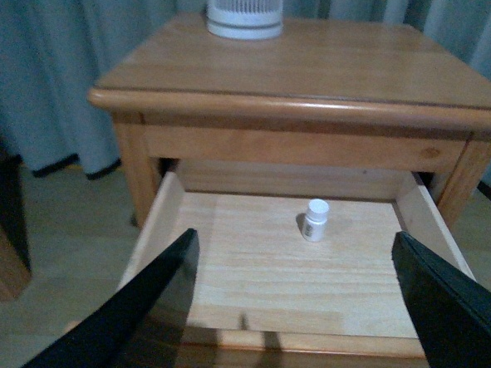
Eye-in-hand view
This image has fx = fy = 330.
How far are the gripper fingertips from the bottle near (315, 219)? [meters] Reply in plain English.

Distance from the claw tips to the bottle near (315, 219) is estimated at 0.315m.

Figure out the distance from the fingertips to the drawer near (167, 219). [meters] Reply in plain English.

The distance from the fingertips to the drawer near (167, 219) is 0.343m.

